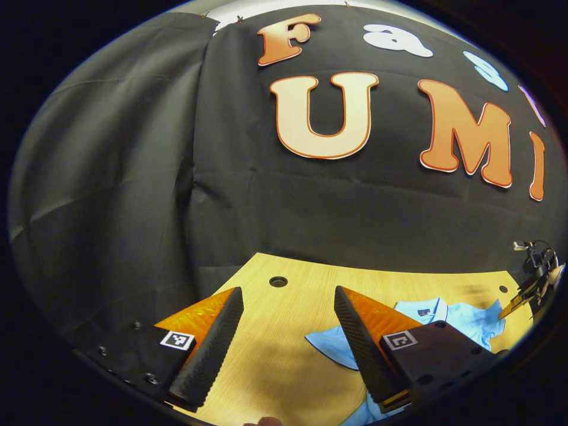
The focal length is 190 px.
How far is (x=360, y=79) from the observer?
320mm

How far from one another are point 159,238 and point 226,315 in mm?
488

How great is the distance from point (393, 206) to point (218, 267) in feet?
1.843

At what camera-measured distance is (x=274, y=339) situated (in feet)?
0.879

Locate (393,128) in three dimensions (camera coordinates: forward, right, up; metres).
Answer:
(0.343, 0.251, 0.225)

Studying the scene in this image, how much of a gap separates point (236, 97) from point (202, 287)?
692 mm

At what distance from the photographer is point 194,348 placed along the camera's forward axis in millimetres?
60

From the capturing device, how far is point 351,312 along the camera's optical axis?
9.8 centimetres

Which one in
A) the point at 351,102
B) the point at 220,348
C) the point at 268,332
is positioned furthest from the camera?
the point at 351,102

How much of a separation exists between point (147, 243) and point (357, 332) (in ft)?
1.853

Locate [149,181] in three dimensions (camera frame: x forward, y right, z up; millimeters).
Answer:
(423, -371, 99)

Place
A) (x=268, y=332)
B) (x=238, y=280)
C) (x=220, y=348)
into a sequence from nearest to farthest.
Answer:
(x=220, y=348) → (x=268, y=332) → (x=238, y=280)

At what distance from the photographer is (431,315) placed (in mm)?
254

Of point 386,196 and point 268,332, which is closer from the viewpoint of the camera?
point 268,332

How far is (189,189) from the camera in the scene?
52.0cm

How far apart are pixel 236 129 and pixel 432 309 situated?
72.1 cm

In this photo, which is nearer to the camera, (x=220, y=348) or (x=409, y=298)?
(x=220, y=348)

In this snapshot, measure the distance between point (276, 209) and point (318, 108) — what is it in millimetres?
325

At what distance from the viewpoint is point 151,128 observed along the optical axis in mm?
384

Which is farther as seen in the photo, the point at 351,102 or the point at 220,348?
the point at 351,102

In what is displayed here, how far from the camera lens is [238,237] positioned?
1.854 feet

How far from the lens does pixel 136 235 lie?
0.414m

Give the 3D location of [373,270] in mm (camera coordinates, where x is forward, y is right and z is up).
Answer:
(484, 258, -188)
